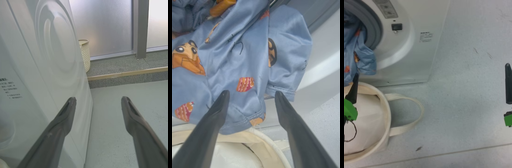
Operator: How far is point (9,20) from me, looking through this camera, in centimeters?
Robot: 19.1 cm
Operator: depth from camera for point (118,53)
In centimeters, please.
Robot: 101.7 cm
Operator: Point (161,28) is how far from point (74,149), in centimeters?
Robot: 106.4 cm
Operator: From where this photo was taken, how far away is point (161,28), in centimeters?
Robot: 86.0 cm
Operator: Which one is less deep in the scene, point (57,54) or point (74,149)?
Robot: point (57,54)
